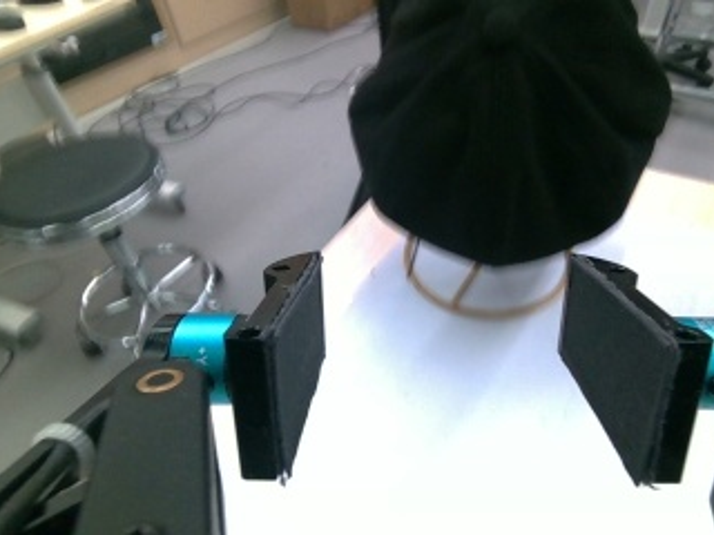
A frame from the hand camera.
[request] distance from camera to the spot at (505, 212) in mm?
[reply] 289 millimeters.
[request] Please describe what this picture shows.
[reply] The picture shows a black hat on a stand atop a white surface, viewed between two dark gripper fingers, with a wheeled stool and loose cables on the grey floor in the background.
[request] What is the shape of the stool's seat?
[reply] The seat of the stool is round.
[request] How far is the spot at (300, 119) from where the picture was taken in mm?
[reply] 2021 millimeters.
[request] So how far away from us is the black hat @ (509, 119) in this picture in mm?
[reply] 269 millimeters.
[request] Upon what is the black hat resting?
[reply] The black hat is resting on a stand with a ring-shaped base.
